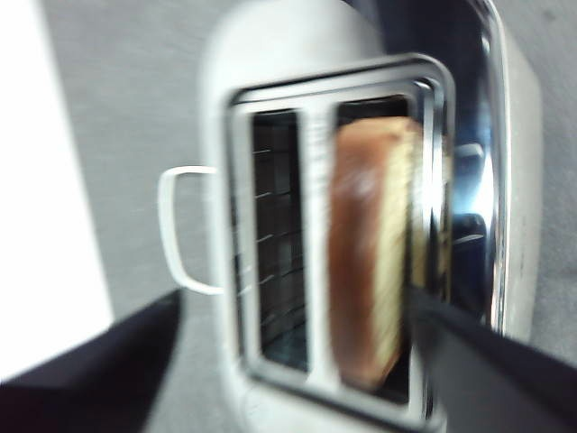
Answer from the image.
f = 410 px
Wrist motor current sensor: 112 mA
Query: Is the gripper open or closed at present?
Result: It is open.
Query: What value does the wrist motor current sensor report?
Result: 112 mA
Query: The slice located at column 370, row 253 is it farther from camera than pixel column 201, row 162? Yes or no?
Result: no
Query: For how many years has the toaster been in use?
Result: The photo cannot show how long the toaster has been in use.
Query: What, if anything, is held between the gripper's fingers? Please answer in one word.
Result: Nothing
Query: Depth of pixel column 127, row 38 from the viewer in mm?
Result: Approximately 547 millimeters.
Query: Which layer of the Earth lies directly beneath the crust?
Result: The mantle
